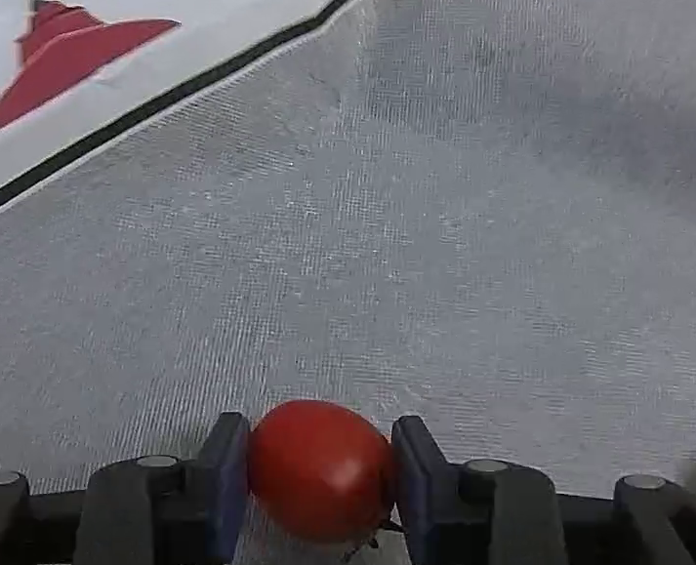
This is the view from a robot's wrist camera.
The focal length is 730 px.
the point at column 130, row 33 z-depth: 22.9 cm
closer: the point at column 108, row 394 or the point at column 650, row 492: The point at column 650, row 492
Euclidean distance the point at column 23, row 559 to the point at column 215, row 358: 9.8 cm
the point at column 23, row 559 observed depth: 8.5 cm
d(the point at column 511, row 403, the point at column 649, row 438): 4.0 cm
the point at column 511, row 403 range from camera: 18.1 cm
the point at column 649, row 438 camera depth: 17.8 cm
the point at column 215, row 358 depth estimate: 18.1 cm
